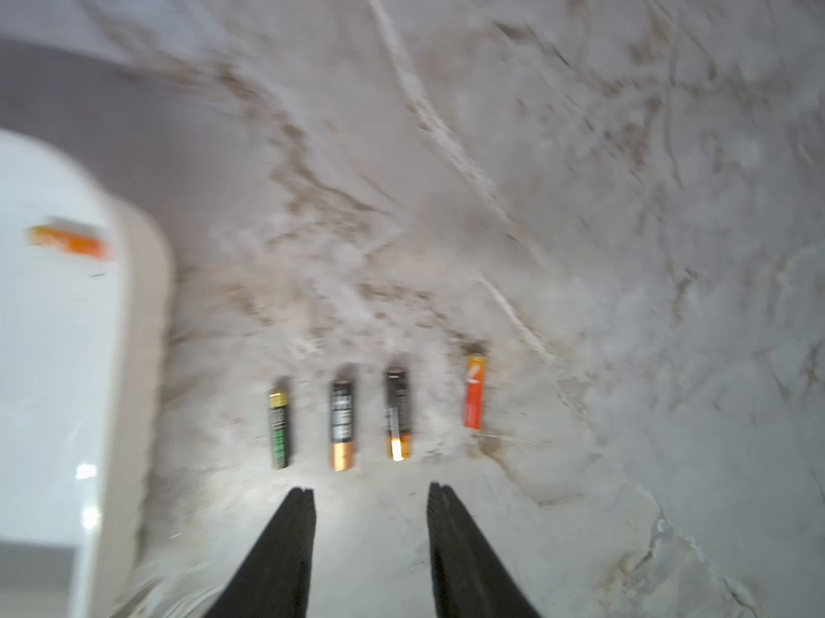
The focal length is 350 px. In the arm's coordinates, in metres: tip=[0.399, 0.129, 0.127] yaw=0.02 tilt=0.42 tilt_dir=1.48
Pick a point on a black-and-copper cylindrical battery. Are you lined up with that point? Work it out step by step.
Black-and-copper cylindrical battery: at (343, 393)
Where the gripper would land: (365, 385)
Error right in the picture ~ -0.013 m
Error up in the picture ~ -0.001 m
Picture right, in the arm's axes = (cos(yaw), sin(yaw)) = (cos(0.02), sin(0.02)) = (1.000, 0.020)
Picture up, in the arm's axes = (-sin(yaw), cos(yaw)) = (-0.020, 1.000)
Move = error right * picture right + error up * picture up = -0.013 * (1.000, 0.020) + (-0.001) * (-0.020, 1.000) = (-0.013, -0.001) m
Goal = tip + move = (0.399, 0.129) + (-0.013, -0.001) = (0.386, 0.128) m
Length of the move = sqrt((-0.013)**2 + (-0.001)**2) = 0.013 m
Lined up (within 0.02 m)? 0.013 < 0.02, so yes
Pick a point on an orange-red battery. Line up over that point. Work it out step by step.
Orange-red battery: at (477, 361)
Where the gripper would land: (365, 385)
Error right in the picture ~ 0.066 m
Error up in the picture ~ 0.016 m
Picture right, in the arm's axes = (cos(yaw), sin(yaw)) = (cos(0.02), sin(0.02)) = (1.000, 0.020)
Picture up, in the arm's axes = (-sin(yaw), cos(yaw)) = (-0.020, 1.000)
Move = error right * picture right + error up * picture up = 0.066 * (1.000, 0.020) + 0.016 * (-0.020, 1.000) = (0.066, 0.017) m
Goal = tip + move = (0.399, 0.129) + (0.066, 0.017) = (0.465, 0.146) m
Length of the move = sqrt(0.066**2 + 0.017**2) = 0.068 m
Lined up to begin with (within 0.02 m)? 0.068 >= 0.02, so no
